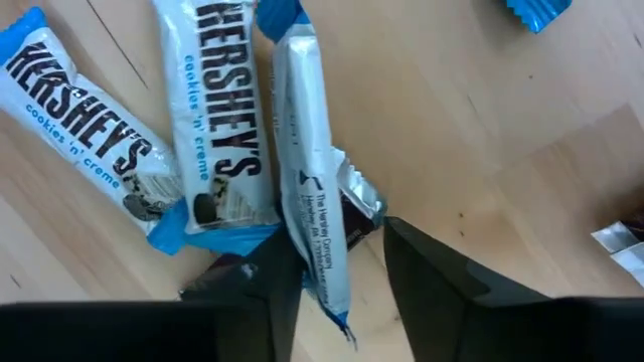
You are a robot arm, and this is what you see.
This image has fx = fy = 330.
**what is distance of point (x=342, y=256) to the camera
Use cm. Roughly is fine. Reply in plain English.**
The camera is separated from point (x=342, y=256) by 8 cm.

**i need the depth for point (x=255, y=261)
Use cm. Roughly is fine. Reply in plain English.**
In this image, the depth of point (x=255, y=261) is roughly 7 cm.

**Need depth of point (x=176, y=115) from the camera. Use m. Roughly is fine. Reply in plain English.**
Point (x=176, y=115) appears at a camera distance of 0.10 m.

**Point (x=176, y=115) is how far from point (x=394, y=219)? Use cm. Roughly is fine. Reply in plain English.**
Point (x=176, y=115) lies at a distance from point (x=394, y=219) of about 7 cm.

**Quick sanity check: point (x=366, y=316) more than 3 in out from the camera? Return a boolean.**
true

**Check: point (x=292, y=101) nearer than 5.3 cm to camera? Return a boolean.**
false

